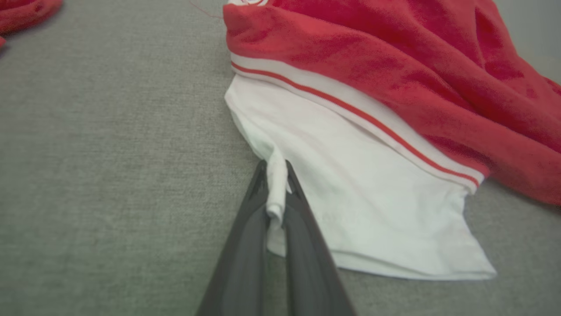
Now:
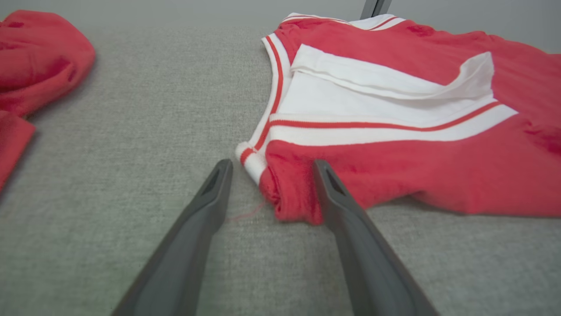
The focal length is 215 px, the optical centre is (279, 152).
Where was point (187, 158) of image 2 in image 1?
[121, 64]
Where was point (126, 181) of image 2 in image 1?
[71, 74]
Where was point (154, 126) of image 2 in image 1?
[100, 45]
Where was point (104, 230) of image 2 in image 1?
[49, 99]
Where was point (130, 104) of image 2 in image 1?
[84, 32]
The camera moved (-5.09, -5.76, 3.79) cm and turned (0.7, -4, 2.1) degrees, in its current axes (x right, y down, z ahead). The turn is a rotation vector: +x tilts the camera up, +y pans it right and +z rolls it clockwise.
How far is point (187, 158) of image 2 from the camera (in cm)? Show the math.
Match in image 1: (121, 64)
Lens distortion: small
Without the rotation = (121, 64) rotated by (-0.7, 4, -2.1) degrees = (141, 76)
Parallax in y = 76 - 158 = -82 px
Pixels from centre = 76 - 152 = -76 px
Depth = (focal length × move down - pixels from centre × move ahead) / parallax = (215 × (-5.76) - (-76) × 3.79) / (-82) = (-1238.4 - (-288.04)) / (-82) = -950.36 / (-82) = 11.6 cm
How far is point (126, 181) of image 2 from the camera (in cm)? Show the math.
Match in image 1: (71, 74)
Lens distortion: too large to triangulate
Depth ≈ 10.2 cm
